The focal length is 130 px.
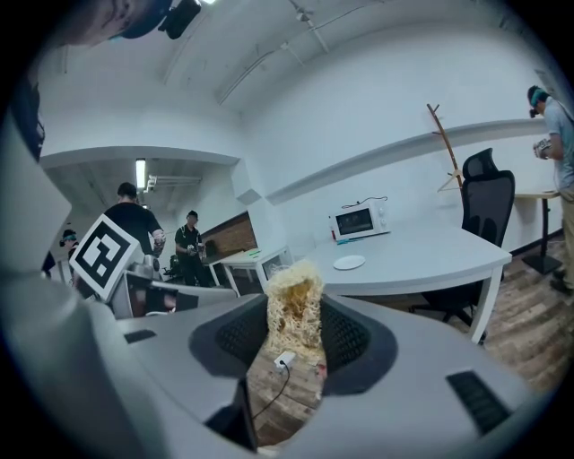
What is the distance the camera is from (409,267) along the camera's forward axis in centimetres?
38.7

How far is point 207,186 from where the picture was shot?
298.2 cm

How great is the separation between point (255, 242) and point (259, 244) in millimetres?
431

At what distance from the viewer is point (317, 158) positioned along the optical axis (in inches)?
55.63

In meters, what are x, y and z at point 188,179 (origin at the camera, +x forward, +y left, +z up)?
(3.079, 2.810, 1.361)

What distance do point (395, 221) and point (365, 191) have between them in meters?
0.447

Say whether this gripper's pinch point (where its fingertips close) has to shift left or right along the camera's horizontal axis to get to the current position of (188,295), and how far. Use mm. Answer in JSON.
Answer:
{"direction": "left", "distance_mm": 96}

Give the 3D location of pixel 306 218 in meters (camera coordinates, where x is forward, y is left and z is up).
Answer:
(1.776, -0.201, 0.144)

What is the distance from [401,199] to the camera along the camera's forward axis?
1.127 meters

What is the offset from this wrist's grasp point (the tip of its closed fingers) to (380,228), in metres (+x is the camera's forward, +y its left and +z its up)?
(0.776, -0.660, 0.061)

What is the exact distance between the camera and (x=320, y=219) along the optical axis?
1664mm

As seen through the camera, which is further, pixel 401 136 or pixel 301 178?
pixel 301 178

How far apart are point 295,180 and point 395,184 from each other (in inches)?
43.84

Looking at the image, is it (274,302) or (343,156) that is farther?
(343,156)

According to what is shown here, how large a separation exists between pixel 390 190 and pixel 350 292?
4.073ft

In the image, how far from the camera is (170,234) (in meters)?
4.342

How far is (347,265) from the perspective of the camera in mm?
585

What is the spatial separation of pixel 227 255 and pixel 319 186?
2103 millimetres

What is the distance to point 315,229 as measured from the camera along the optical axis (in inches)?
67.94

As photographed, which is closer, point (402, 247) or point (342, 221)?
point (402, 247)

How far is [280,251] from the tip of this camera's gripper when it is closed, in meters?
1.523

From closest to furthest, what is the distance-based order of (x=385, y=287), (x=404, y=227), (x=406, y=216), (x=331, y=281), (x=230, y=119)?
(x=385, y=287), (x=331, y=281), (x=404, y=227), (x=406, y=216), (x=230, y=119)

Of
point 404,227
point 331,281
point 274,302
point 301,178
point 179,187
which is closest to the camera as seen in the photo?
point 274,302

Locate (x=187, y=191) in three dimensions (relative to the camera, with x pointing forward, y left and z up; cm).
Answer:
(377.1, 342.5, 125.6)

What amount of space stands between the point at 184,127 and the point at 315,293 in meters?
2.251

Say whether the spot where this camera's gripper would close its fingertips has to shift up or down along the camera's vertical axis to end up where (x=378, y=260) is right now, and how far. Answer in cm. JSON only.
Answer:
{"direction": "down", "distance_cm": 8.7}

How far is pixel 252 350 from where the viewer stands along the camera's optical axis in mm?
76
